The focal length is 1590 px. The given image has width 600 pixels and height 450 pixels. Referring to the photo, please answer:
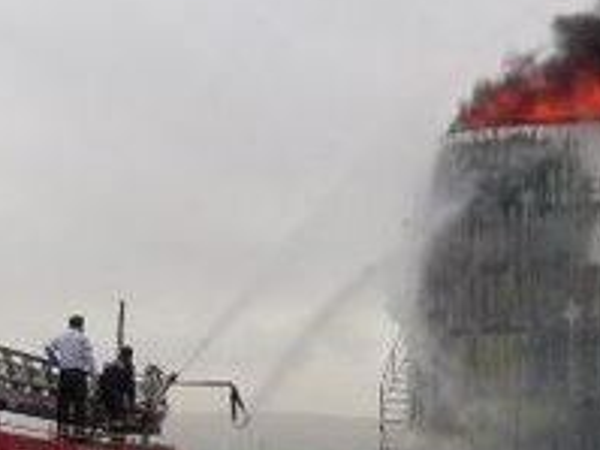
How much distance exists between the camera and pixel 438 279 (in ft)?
78.8

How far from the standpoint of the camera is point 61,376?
18.7m

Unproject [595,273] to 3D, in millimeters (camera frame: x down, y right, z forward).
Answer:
(710, 4346, 23276)

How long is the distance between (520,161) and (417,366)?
3.44 metres

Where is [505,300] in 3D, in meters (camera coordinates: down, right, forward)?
(1.12, 3.04, 23.44)

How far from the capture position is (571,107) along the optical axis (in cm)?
2464

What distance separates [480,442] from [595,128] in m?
4.95

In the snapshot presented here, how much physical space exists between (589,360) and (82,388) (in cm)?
802

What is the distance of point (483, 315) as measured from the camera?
77.2 feet

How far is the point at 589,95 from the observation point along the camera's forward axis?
24.8m

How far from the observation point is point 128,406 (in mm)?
19841

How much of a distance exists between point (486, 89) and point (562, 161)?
2.06 metres

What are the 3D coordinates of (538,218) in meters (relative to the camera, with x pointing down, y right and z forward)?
(-0.09, 3.53, 23.52)

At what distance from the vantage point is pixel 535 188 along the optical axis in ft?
77.3

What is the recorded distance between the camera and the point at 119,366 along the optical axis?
1985cm

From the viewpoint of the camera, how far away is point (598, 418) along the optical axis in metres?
22.9
